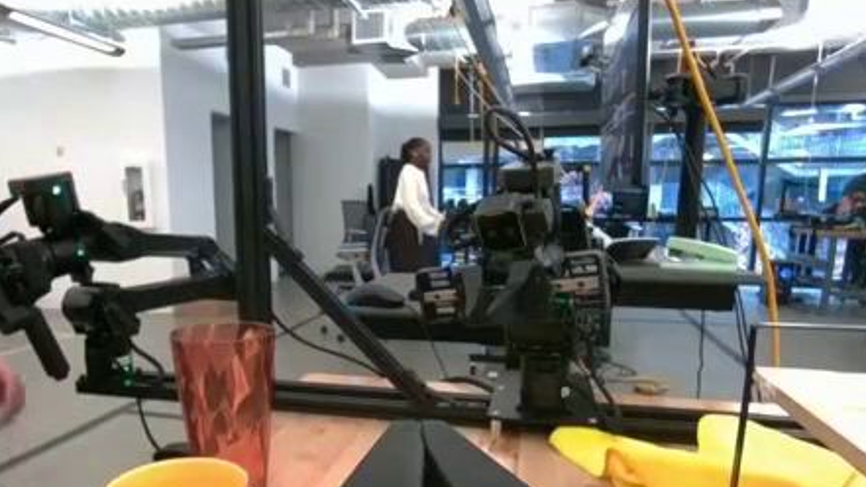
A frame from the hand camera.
depth of the cup near [224, 350]
(A) 13 inches
(B) 21 inches
(C) 33 inches
(B)
Is the cup near [224, 350] leftward or rightward of the gripper?
(A) right
(B) left
(B)
